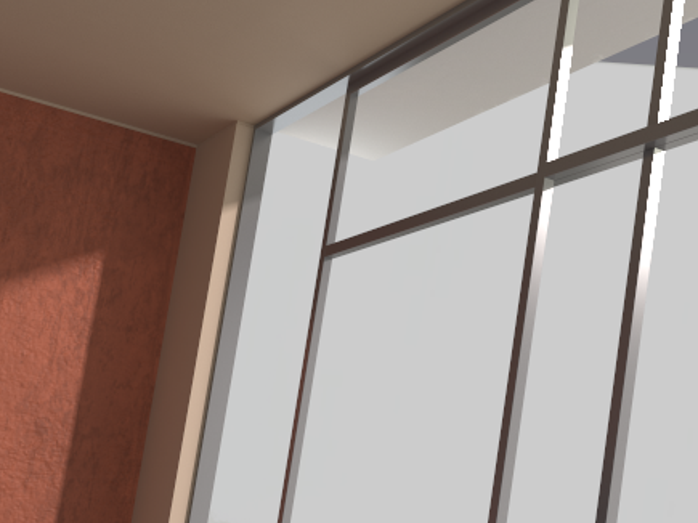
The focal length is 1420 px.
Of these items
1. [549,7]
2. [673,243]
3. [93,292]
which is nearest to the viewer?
[549,7]

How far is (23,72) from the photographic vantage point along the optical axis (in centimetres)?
677

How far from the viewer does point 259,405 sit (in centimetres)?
2439

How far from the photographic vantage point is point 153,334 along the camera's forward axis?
23.7 feet

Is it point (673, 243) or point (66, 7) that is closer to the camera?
point (66, 7)

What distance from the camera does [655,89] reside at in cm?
402

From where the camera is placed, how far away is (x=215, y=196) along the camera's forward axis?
6.97 m

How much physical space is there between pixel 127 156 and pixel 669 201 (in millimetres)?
17549

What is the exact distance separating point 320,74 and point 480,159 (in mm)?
18607

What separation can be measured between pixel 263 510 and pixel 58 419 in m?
17.3

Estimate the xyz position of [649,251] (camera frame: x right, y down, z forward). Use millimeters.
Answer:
(825, -29, 3900)

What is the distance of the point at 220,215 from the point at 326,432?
57.2ft

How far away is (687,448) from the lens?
22.5 metres

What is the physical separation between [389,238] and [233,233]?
1575 mm

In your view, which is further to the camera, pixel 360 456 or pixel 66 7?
pixel 360 456

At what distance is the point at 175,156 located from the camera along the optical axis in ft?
24.3

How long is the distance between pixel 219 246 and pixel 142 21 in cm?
130

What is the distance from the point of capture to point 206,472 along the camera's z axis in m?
6.59

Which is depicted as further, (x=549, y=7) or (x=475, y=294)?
(x=475, y=294)

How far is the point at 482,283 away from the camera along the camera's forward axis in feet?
78.7

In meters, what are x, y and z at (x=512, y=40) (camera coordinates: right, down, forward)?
(0.62, -0.83, 5.45)

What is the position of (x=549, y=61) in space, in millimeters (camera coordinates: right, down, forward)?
(779, -770, 5585)

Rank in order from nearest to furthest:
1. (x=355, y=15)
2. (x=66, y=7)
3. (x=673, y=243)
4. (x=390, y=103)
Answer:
(x=355, y=15)
(x=66, y=7)
(x=390, y=103)
(x=673, y=243)
